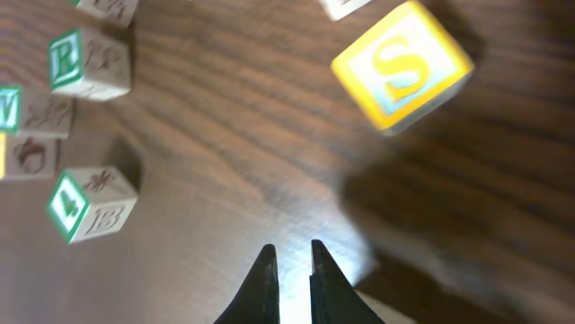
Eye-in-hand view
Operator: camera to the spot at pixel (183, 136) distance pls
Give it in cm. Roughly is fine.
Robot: 16 centimetres.
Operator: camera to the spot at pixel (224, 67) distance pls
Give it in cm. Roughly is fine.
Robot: 15 centimetres.
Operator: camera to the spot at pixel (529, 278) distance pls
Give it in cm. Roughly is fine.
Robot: 10 centimetres.
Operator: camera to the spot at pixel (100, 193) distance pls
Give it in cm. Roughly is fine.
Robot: 16 centimetres.
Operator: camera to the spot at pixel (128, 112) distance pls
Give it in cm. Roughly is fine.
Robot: 18 centimetres.
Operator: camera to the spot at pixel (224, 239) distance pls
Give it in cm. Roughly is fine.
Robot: 15 centimetres.
